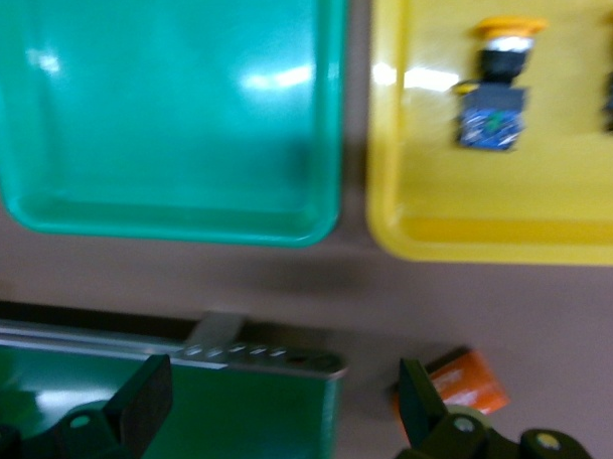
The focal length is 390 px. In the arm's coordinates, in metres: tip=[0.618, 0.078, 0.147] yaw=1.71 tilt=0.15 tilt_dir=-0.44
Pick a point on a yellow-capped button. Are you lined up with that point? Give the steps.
Yellow-capped button: at (496, 27)
Spot straight below the gripper: (314, 256)
Offset right in the picture: about 0.117 m
Offset up in the picture: about 0.157 m
Picture right, in the arm's axes = (cos(yaw), sin(yaw)) = (cos(1.71), sin(1.71)) = (-0.139, 0.990)
Picture up, in the arm's axes = (-sin(yaw), cos(yaw)) = (-0.990, -0.139)
Move = offset right * picture right + offset up * picture up = 0.117 * (-0.139, 0.990) + 0.157 * (-0.990, -0.139) = (-0.172, 0.094) m
Goal = tip + move = (0.618, 0.078) + (-0.172, 0.094) = (0.446, 0.172) m
Distance to move = sqrt((-0.172)^2 + 0.094^2) = 0.196 m
Lined up (within 0.02 m)? 0.196 >= 0.02, so no
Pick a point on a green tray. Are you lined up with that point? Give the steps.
Green tray: at (169, 111)
Spot straight below the gripper: (314, 256)
Offset right in the picture: about -0.106 m
Offset up in the picture: about 0.113 m
Picture right, in the arm's axes = (cos(yaw), sin(yaw)) = (cos(1.71), sin(1.71)) = (-0.139, 0.990)
Picture up, in the arm's axes = (-sin(yaw), cos(yaw)) = (-0.990, -0.139)
Move = offset right * picture right + offset up * picture up = -0.106 * (-0.139, 0.990) + 0.113 * (-0.990, -0.139) = (-0.097, -0.121) m
Goal = tip + move = (0.618, 0.078) + (-0.097, -0.121) = (0.521, -0.043) m
Distance to move = sqrt((-0.097)^2 + (-0.121)^2) = 0.155 m
Lined up (within 0.02 m)? 0.155 >= 0.02, so no
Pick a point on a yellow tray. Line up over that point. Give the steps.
Yellow tray: at (552, 201)
Spot straight below the gripper: (314, 256)
Offset right in the picture: about 0.176 m
Offset up in the picture: about 0.044 m
Picture right, in the arm's axes = (cos(yaw), sin(yaw)) = (cos(1.71), sin(1.71)) = (-0.139, 0.990)
Picture up, in the arm's axes = (-sin(yaw), cos(yaw)) = (-0.990, -0.139)
Move = offset right * picture right + offset up * picture up = 0.176 * (-0.139, 0.990) + 0.044 * (-0.990, -0.139) = (-0.068, 0.168) m
Goal = tip + move = (0.618, 0.078) + (-0.068, 0.168) = (0.550, 0.246) m
Distance to move = sqrt((-0.068)^2 + 0.168^2) = 0.181 m
Lined up already (within 0.02 m)? 0.181 >= 0.02, so no
